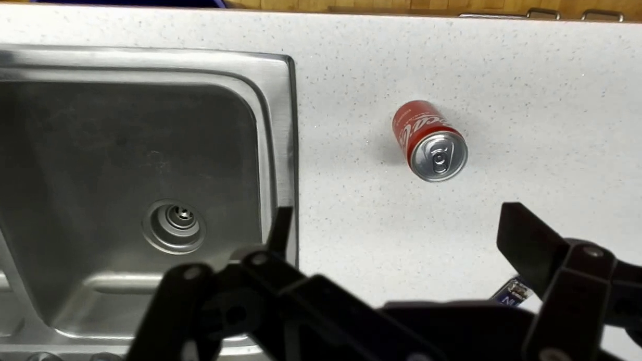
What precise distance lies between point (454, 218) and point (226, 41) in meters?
0.368

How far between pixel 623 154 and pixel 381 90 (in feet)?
1.049

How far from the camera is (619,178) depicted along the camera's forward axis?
493 mm

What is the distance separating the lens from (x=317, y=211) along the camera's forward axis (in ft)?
1.705

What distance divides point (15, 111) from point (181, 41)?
312 mm

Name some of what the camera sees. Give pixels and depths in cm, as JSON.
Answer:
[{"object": "red can", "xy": [423, 136], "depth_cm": 36.4}]

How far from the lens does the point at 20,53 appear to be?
0.414 m

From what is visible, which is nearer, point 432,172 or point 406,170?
point 432,172

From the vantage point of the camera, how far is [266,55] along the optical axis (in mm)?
422

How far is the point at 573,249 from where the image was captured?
0.120 m

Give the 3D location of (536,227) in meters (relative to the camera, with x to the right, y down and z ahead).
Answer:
(0.076, 0.017, 0.135)

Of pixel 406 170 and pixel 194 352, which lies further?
pixel 406 170

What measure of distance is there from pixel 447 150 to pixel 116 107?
474mm

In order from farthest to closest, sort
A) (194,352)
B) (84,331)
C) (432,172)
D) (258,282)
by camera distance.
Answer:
(84,331) → (432,172) → (258,282) → (194,352)

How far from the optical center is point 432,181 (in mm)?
382

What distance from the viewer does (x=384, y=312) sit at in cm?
9.4

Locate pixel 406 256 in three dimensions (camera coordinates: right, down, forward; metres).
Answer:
(0.125, 0.110, 0.557)

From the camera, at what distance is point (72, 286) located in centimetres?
68.7
